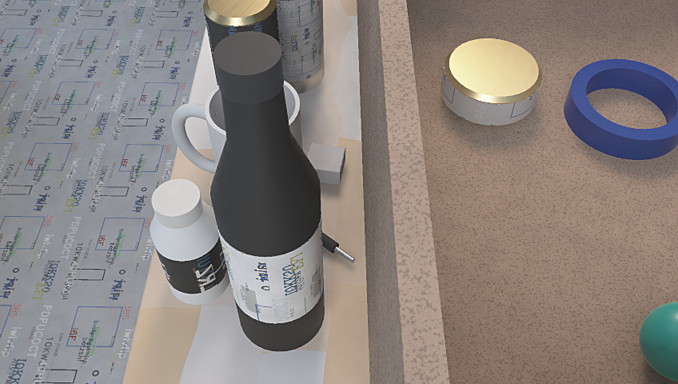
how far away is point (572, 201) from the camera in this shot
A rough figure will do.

About 0.53 m.

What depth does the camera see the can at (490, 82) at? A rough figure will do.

About 0.57 m.

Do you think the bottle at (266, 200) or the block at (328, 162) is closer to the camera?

The bottle.

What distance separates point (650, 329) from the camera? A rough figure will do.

About 0.42 m.

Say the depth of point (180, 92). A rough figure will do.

About 1.97 m.

